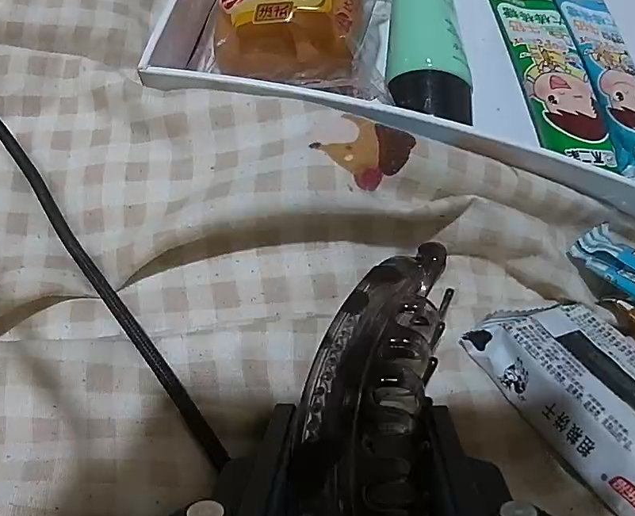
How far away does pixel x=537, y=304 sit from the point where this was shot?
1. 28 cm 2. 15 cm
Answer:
2
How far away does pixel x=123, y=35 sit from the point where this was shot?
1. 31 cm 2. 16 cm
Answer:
2
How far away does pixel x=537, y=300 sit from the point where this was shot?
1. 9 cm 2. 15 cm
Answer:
2
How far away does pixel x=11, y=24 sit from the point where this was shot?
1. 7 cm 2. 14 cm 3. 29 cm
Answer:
2
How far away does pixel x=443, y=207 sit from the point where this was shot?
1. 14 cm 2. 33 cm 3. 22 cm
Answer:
1
